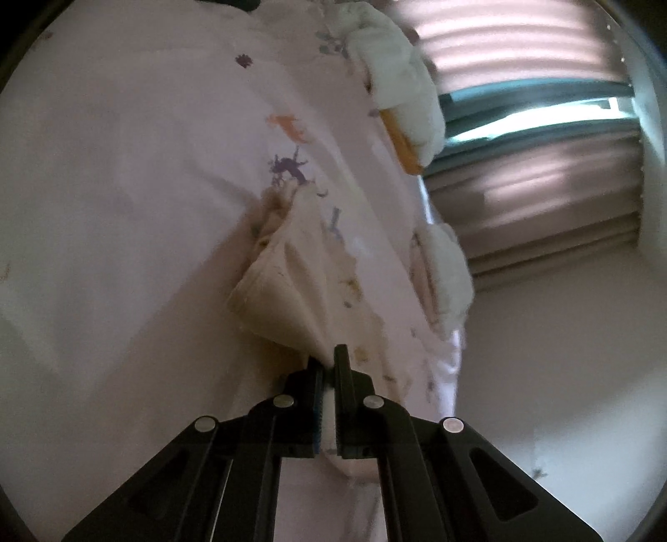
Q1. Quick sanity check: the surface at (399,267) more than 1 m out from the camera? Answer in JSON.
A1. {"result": false}

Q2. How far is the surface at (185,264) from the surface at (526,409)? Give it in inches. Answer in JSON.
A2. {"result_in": 60.4}

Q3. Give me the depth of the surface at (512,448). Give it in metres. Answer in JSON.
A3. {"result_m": 0.832}

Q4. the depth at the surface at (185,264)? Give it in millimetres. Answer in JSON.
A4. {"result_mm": 139}

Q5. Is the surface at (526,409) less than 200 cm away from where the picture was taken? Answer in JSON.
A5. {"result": true}

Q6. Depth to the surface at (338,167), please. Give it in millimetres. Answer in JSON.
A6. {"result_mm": 384}

